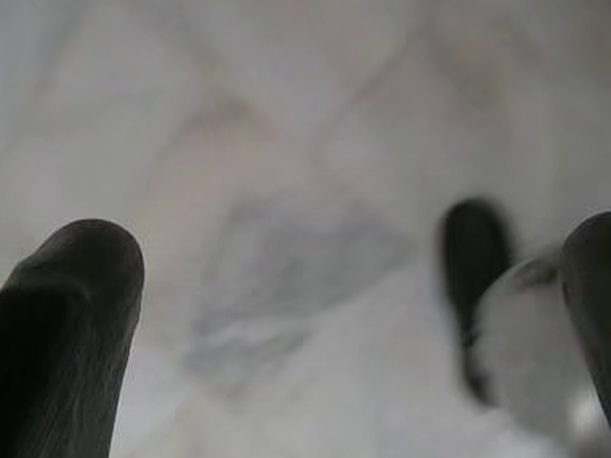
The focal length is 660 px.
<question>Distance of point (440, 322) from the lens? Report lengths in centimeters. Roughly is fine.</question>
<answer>58 cm.</answer>
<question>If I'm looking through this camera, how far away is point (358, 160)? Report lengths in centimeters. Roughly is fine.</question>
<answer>57 cm.</answer>
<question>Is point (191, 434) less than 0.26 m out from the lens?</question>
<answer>No.</answer>
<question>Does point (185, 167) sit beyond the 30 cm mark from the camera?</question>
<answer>Yes.</answer>
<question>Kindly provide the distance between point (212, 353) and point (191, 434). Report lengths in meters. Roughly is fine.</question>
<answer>0.08 m.</answer>
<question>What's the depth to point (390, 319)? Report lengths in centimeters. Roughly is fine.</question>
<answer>58 cm.</answer>
